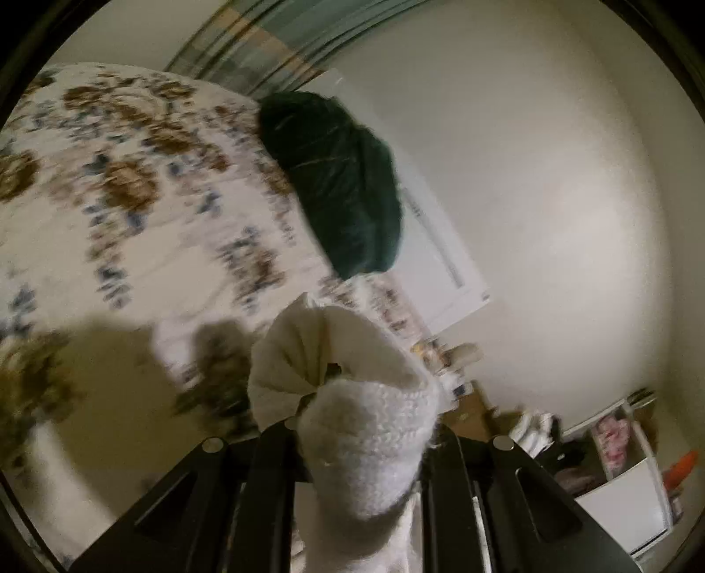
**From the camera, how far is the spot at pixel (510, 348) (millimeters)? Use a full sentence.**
Looking through the camera, the spot at pixel (510, 348) is about 1690 mm away.

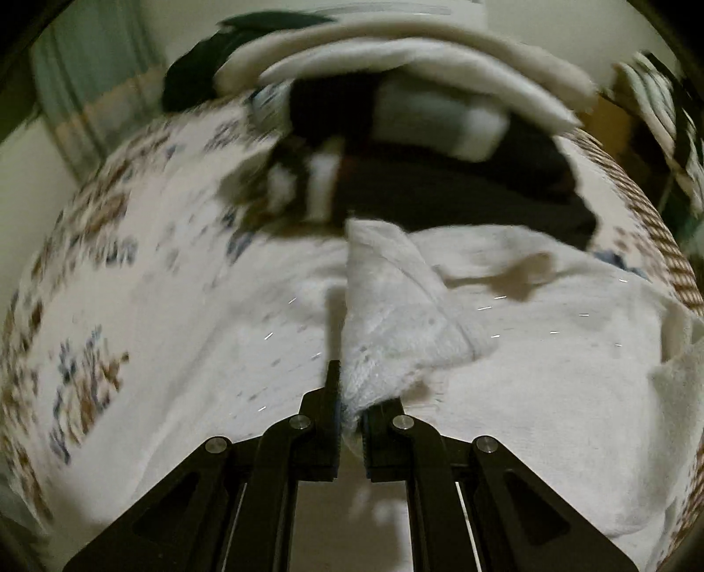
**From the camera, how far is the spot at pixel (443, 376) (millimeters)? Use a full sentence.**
Looking through the camera, the spot at pixel (443, 376) is about 121 mm away.

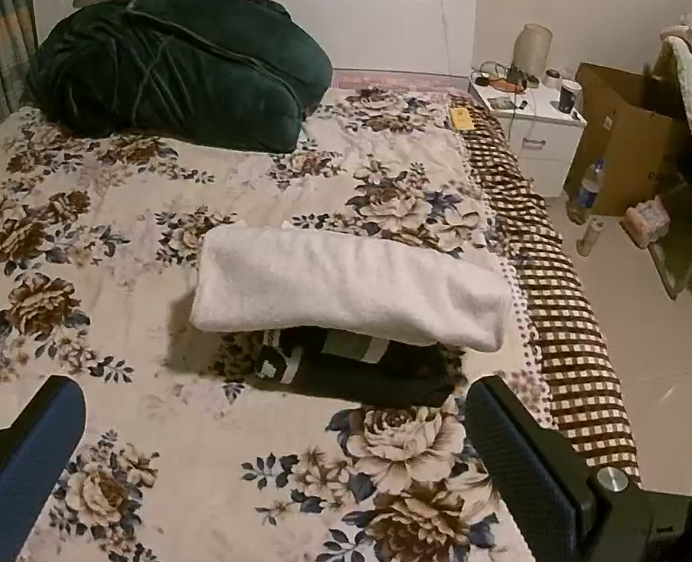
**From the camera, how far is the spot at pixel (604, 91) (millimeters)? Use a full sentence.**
Looking through the camera, the spot at pixel (604, 91) is about 1607 mm away.

